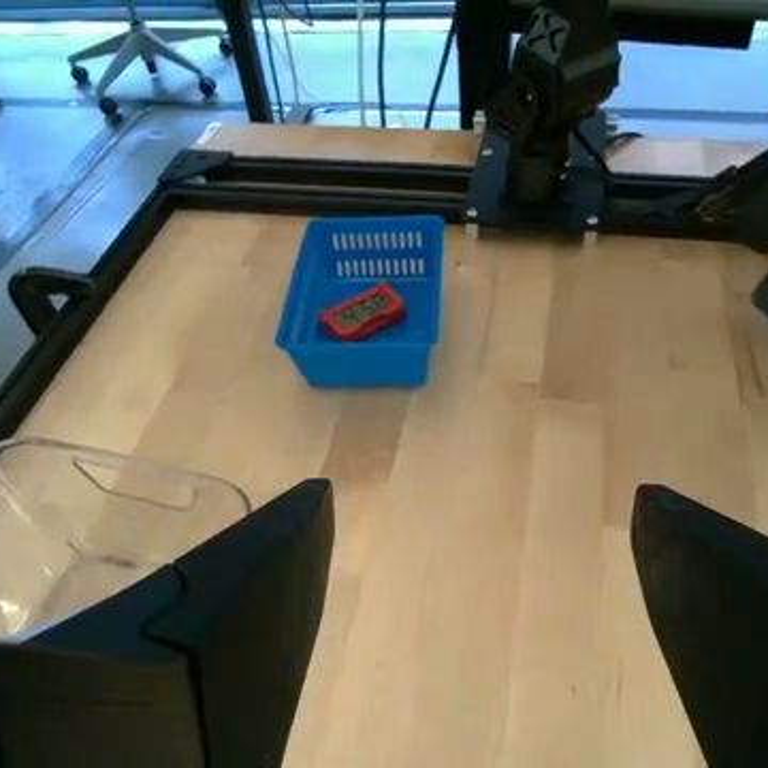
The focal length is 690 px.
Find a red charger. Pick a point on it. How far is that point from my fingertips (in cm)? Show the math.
Where the fingertips would meet: pixel (479, 512), depth ~ 11.0 cm
Red charger: pixel (370, 310), depth ~ 55.7 cm
Forward = object depth - fingertip depth = 55.7 - 11.0 = 44.7 cm
Right of the fingertips ~ -4.7 cm
Down from the fingertips ~ -8.4 cm
Straight-line distance = sqrt(forward**2 + right**2 + down**2) = sqrt(44.7**2 + (-4.7)**2 + (-8.4)**2) = 45.7 cm
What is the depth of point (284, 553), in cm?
8.0
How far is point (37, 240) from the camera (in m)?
2.180
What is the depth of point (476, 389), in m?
0.514
